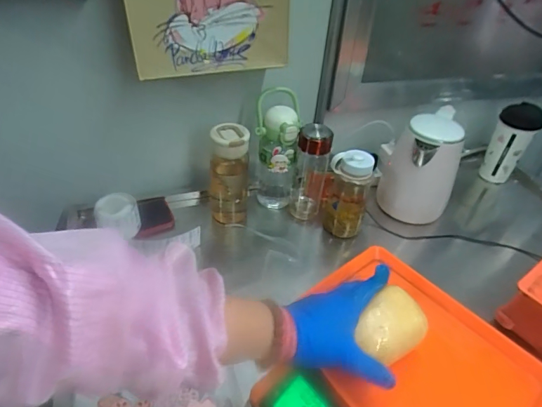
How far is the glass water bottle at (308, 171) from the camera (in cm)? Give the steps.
Edge pixels: (318, 123), (302, 220)
Real size ≈ 20.4 cm
Size in pixels = sqrt((318 - 302)^2 + (220 - 123)^2) = 98 px
Focal length ≈ 390 px
Depth = focal length * real size / size in pixels = 390 * 20.4 / 98 = 81.2 cm
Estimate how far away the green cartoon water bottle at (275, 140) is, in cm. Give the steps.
Edge pixels: (278, 86), (278, 209)
Real size ≈ 25.5 cm
Size in pixels = 209 - 86 = 123 px
Depth = focal length * real size / size in pixels = 390 * 25.5 / 123 = 80.9 cm
